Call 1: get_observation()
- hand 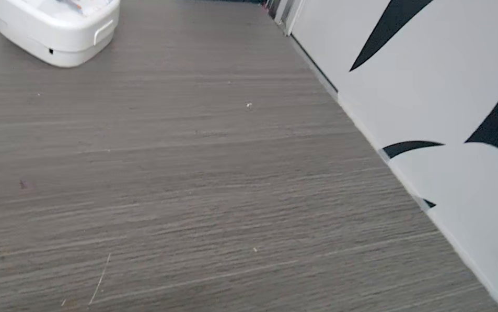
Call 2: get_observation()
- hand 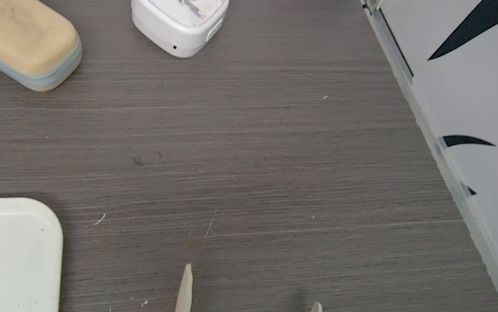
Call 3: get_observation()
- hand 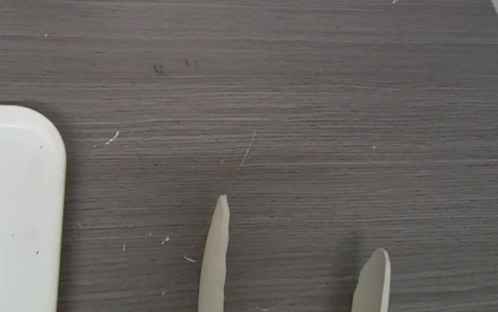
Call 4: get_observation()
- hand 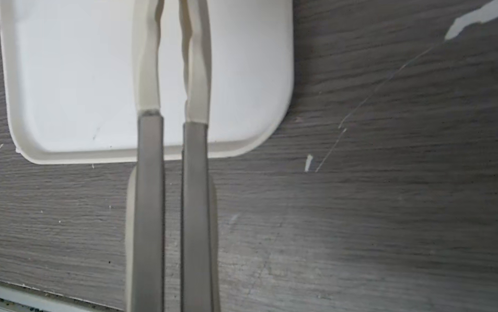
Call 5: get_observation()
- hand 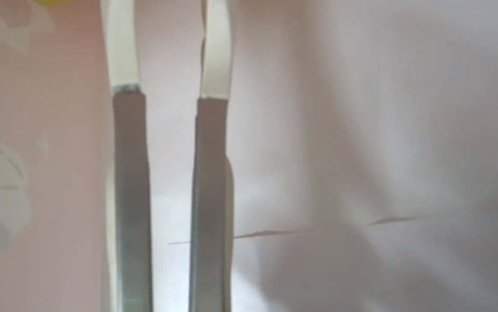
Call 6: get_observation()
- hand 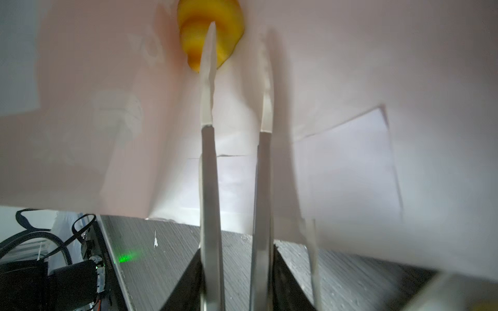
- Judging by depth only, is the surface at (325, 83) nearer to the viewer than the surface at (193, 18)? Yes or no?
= Yes.
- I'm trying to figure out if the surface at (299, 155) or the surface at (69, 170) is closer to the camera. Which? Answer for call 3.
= surface at (69, 170)
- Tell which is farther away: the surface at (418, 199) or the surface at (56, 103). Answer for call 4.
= surface at (56, 103)
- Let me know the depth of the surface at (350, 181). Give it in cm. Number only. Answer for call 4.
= 18
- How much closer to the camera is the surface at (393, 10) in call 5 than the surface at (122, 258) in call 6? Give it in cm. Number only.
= 17
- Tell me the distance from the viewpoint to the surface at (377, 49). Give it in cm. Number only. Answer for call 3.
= 31
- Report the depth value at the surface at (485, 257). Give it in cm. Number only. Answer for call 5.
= 11
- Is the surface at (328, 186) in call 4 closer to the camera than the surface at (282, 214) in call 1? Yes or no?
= Yes.
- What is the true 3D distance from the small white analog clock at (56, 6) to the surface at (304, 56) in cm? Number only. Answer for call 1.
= 33
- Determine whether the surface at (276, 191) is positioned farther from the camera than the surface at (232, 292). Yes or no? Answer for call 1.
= Yes.
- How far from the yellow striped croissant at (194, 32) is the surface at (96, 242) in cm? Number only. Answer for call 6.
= 37
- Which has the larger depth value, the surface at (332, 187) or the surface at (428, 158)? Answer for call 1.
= surface at (428, 158)
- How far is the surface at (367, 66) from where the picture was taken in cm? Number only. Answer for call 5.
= 12
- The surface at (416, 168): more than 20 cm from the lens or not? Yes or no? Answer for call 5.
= No.
